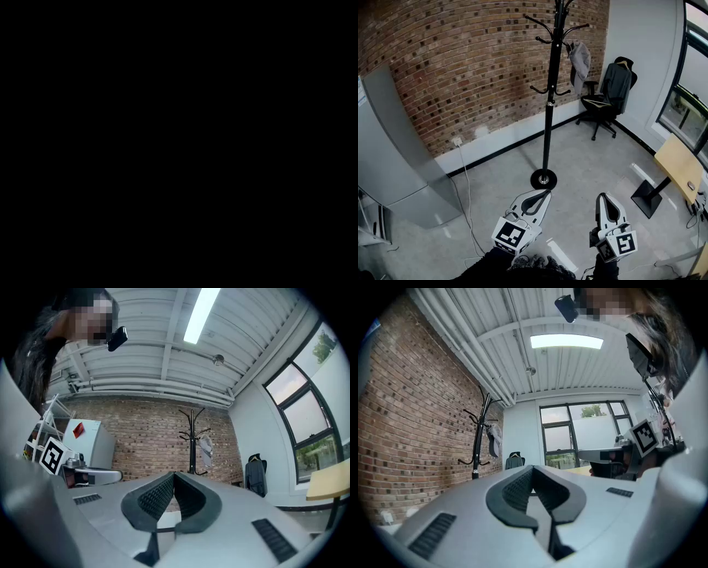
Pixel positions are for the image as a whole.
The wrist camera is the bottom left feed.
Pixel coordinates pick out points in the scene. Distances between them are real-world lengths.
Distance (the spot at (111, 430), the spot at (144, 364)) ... 1408 mm
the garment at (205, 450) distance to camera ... 627 mm
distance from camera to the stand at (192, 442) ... 775 mm
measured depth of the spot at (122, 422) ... 1335 mm
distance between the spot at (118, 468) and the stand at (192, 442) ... 1159 mm
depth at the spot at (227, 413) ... 2120 mm
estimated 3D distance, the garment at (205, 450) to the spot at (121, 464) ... 1212 mm
